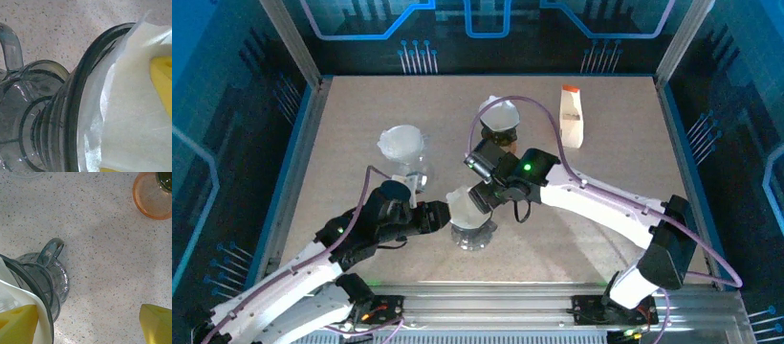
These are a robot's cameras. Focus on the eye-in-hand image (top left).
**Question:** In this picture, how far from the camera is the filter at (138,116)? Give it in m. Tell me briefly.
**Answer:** From the lens, the filter at (138,116) is about 0.167 m away.

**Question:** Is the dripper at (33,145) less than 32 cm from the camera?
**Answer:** yep

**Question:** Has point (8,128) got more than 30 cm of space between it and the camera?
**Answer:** nope

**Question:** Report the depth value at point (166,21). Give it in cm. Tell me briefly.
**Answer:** The depth of point (166,21) is 56.2 cm.

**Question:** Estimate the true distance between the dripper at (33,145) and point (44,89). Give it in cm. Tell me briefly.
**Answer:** The actual distance between the dripper at (33,145) and point (44,89) is close to 3.7 cm.

